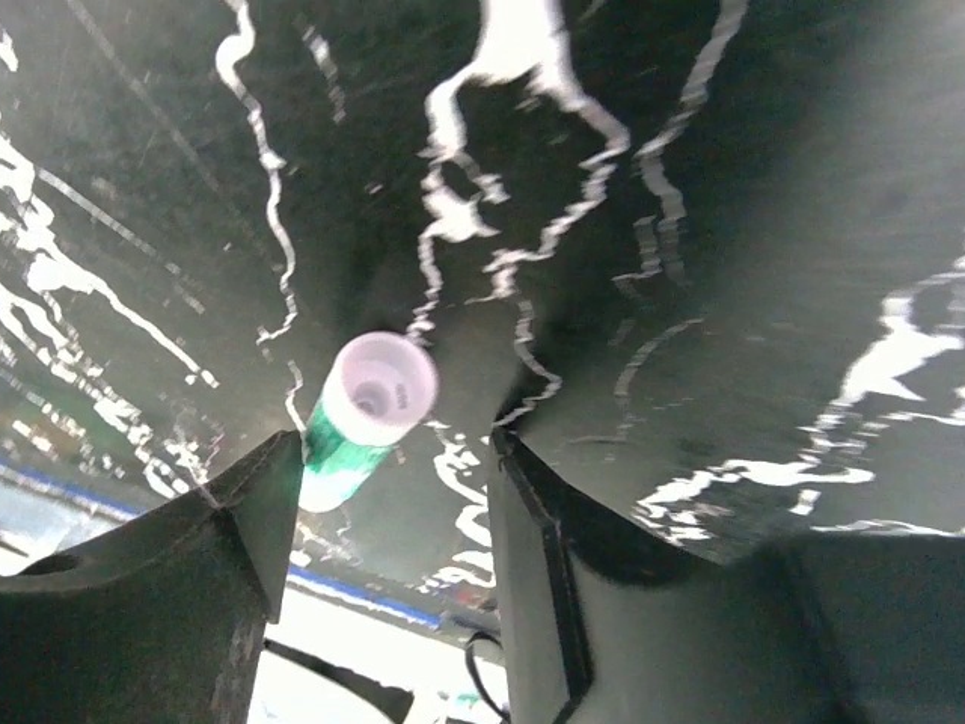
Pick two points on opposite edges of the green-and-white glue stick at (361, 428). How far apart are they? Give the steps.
True size: about 2.0 cm
Endpoints: (321, 391), (388, 453)
Size in the image = sqrt((388 - 321)^2 + (453 - 391)^2) = 91 px
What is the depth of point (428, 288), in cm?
11.2
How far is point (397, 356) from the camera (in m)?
0.130
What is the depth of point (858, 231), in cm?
7.6
